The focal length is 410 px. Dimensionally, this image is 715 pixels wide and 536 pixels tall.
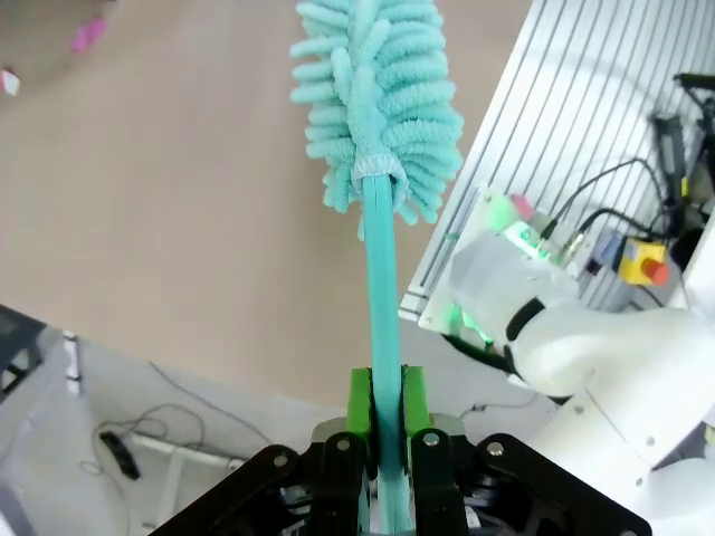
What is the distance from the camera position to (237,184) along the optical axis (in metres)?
0.38

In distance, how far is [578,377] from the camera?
0.36 metres

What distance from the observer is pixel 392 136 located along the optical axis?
12.3cm

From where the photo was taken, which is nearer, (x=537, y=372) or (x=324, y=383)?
(x=537, y=372)

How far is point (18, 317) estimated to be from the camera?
48.64 inches

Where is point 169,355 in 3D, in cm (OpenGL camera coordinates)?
(-23.5, -9.7, -44.8)

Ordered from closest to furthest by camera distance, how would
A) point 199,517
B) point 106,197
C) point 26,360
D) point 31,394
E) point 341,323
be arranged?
point 199,517
point 106,197
point 341,323
point 26,360
point 31,394

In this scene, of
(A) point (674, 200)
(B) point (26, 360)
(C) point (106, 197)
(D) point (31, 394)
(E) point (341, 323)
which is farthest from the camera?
(D) point (31, 394)

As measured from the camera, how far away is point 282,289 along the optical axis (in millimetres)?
430

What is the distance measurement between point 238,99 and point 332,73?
0.862ft

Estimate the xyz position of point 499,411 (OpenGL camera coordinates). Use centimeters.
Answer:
(64.8, -64.3, -178.2)

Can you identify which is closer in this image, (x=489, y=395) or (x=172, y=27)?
(x=172, y=27)

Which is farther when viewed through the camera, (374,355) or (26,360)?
(26,360)

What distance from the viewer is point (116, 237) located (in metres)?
0.38

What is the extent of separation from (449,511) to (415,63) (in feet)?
0.42

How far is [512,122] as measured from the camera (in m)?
0.52

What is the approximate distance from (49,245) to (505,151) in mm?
605

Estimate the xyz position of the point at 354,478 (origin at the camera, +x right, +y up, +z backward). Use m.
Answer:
(-0.002, -0.049, -0.090)

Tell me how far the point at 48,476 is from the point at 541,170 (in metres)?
2.91

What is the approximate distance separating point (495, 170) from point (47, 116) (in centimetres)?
57.3

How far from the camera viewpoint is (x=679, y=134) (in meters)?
0.51

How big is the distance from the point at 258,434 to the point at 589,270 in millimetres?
1535

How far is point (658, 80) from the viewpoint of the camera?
506mm
